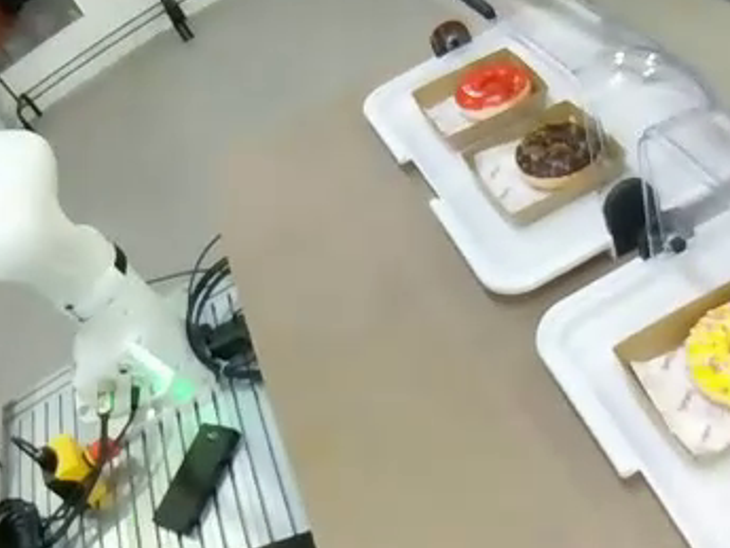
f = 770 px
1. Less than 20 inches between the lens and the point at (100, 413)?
No
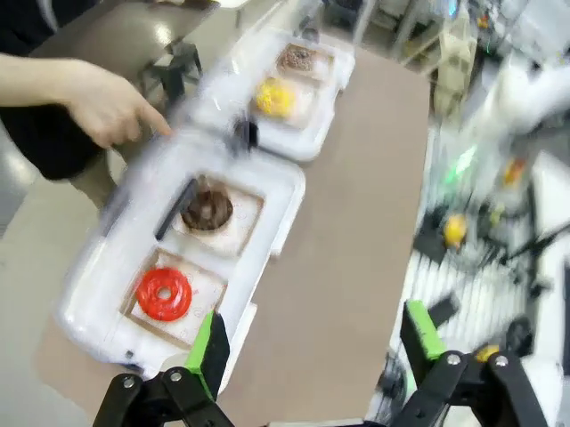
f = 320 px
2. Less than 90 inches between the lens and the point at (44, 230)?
Yes
